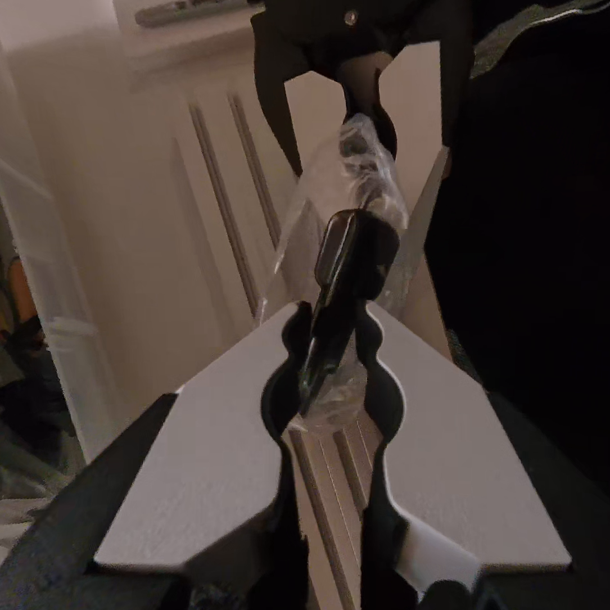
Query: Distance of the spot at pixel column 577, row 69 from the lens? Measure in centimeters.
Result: 38.2 cm
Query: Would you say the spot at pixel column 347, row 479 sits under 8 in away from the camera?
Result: no
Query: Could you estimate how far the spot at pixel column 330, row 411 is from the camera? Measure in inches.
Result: 6.3 in
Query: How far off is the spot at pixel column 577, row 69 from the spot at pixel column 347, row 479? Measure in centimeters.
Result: 37.7 cm
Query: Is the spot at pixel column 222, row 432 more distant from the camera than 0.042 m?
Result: yes
